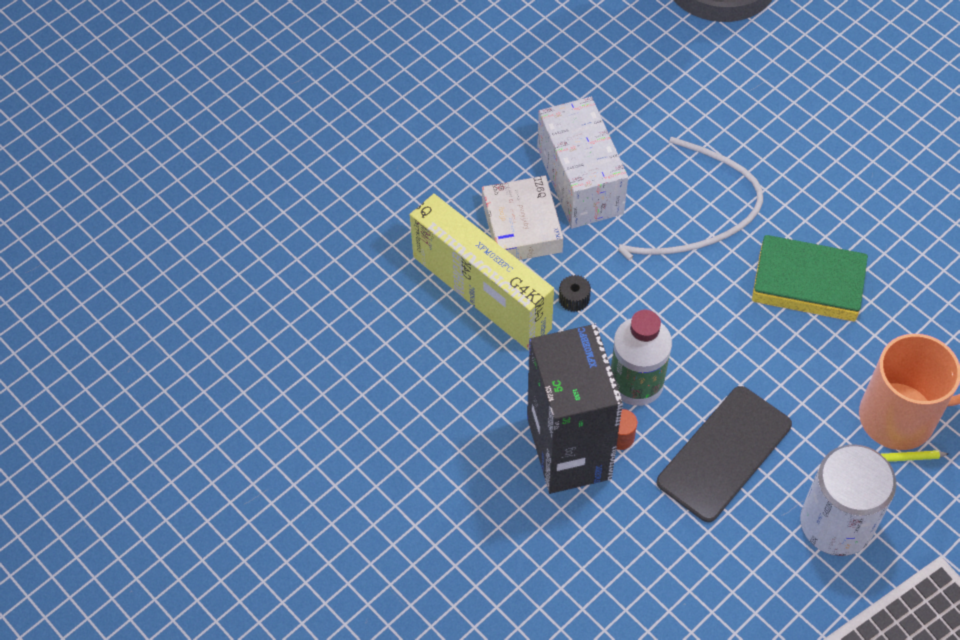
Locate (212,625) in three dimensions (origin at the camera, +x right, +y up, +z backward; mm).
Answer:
(-263, -300, -1522)

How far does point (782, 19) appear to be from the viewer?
1.908 m

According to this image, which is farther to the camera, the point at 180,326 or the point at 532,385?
the point at 180,326

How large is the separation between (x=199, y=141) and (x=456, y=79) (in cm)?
31.5

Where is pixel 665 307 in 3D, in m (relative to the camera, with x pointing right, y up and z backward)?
(0.204, 0.014, -1.700)

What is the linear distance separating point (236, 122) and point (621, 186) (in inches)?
18.52

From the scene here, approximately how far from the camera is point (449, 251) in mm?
1651

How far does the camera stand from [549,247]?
5.655ft

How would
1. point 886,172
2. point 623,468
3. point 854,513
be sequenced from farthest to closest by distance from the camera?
point 886,172 > point 623,468 > point 854,513

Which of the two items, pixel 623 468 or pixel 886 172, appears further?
pixel 886 172

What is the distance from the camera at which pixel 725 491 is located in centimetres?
157.9

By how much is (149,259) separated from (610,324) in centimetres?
52.1

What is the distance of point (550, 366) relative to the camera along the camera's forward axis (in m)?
1.470

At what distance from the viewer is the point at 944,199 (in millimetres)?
1768

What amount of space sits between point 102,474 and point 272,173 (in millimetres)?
411

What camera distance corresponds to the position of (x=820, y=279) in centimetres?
168.4

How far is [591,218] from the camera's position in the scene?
174.9 centimetres
